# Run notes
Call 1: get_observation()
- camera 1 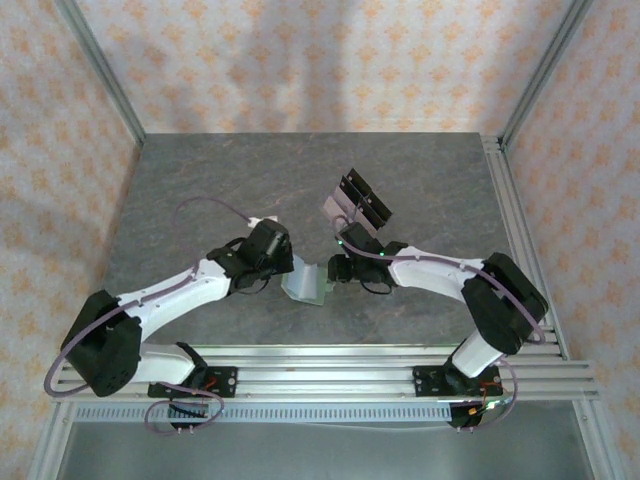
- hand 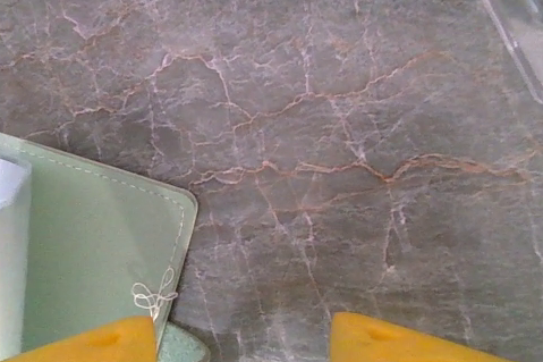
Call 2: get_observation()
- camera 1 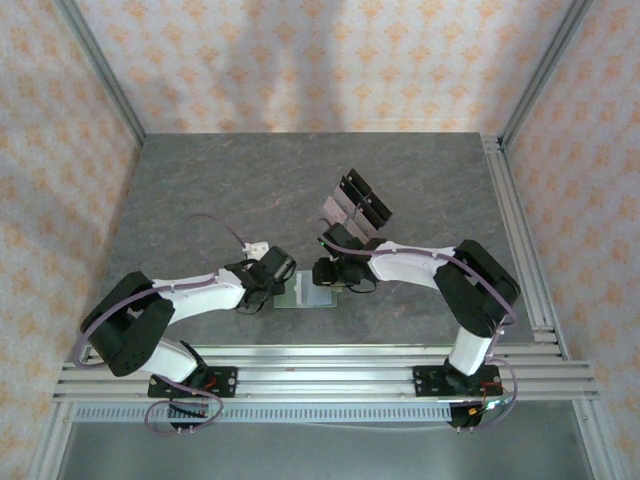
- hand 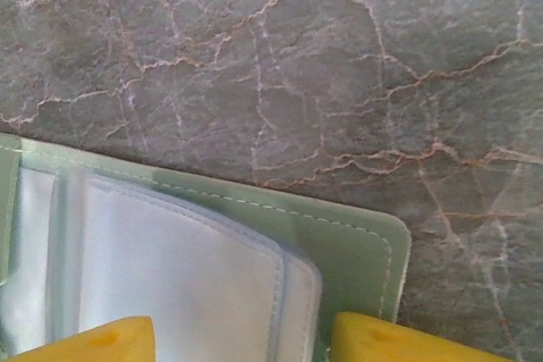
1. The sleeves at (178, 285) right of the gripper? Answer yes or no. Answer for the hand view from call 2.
no
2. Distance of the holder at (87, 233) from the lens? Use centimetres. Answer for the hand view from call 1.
Close to 14.4 cm.
